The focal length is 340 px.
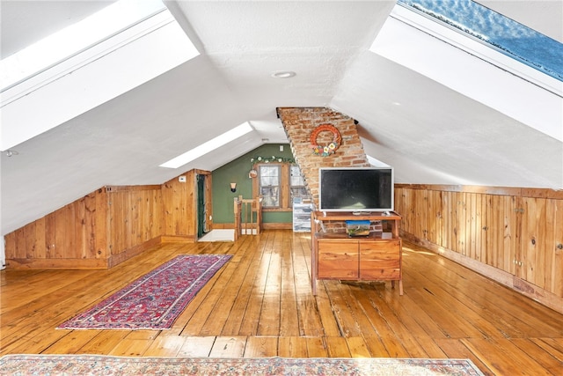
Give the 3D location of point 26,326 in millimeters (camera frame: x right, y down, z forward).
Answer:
(-2198, 1192, 2963)

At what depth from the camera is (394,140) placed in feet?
14.8

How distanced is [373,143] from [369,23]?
11.4 feet

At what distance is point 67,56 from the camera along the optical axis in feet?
7.05

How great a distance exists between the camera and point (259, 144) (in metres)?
8.94

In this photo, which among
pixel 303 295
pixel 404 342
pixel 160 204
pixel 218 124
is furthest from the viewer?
pixel 160 204

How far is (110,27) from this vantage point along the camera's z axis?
2.14 metres

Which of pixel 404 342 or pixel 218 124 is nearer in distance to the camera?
pixel 404 342

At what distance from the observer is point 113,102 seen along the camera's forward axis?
261 centimetres

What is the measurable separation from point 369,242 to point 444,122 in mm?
1439

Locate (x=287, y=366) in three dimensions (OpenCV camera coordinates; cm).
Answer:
(4, 119, 229)

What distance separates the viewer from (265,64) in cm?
284

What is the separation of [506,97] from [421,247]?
15.0 feet

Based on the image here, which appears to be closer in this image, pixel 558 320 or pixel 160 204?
pixel 558 320

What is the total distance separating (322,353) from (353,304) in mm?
1095

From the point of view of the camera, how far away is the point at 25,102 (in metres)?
2.26

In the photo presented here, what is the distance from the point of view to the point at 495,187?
4.22 meters

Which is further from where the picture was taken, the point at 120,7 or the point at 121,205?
the point at 121,205

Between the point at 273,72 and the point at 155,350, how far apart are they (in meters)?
2.44

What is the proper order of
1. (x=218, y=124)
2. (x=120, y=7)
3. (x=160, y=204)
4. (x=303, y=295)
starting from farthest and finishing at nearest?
(x=160, y=204), (x=218, y=124), (x=303, y=295), (x=120, y=7)

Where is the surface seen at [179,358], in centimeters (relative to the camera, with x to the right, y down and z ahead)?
(-72, 120, 242)

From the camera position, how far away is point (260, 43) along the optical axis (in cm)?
241

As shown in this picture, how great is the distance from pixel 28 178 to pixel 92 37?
1785 millimetres
